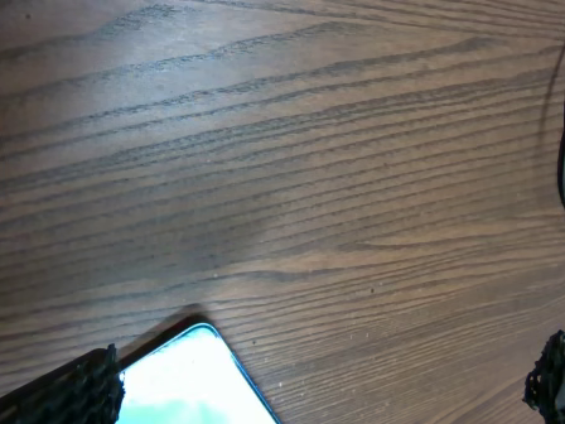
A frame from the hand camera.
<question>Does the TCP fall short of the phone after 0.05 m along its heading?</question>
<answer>yes</answer>
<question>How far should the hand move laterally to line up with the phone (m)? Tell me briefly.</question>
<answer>About 0.06 m to the left, I think.</answer>
